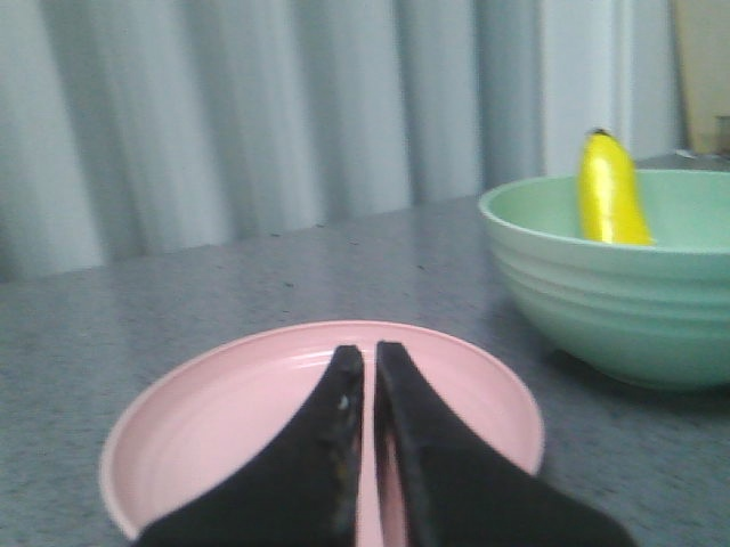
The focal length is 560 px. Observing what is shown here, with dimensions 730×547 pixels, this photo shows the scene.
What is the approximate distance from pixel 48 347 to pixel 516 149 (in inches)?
25.71

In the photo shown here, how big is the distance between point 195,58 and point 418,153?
0.312 m

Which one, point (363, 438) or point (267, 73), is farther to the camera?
point (267, 73)

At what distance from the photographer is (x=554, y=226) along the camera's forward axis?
41.4 centimetres

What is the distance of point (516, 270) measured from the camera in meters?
0.314

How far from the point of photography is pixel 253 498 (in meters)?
0.060

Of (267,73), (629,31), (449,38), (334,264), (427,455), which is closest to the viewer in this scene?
(427,455)

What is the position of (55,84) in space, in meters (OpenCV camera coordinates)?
(-0.317, -0.170, 0.581)

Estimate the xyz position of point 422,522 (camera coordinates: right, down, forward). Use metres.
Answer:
(0.006, 0.027, 0.056)

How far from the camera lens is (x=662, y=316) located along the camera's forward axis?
0.258 metres

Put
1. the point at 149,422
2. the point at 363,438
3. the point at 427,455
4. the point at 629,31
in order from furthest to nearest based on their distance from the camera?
the point at 629,31, the point at 149,422, the point at 363,438, the point at 427,455

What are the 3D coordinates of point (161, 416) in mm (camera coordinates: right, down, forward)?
(-107, 87, 296)

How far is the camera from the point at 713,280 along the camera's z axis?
0.242 m

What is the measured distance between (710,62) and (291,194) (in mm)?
692

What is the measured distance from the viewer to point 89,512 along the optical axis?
0.256m

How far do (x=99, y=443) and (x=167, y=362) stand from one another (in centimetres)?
9.1

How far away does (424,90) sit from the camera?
76.0cm

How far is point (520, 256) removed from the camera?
0.303 m

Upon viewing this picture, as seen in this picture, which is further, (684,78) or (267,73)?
(684,78)

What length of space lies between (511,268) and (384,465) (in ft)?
0.782

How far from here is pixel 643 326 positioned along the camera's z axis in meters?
0.266

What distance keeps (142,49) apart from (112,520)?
0.506m

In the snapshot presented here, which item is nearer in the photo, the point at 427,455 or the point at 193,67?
the point at 427,455
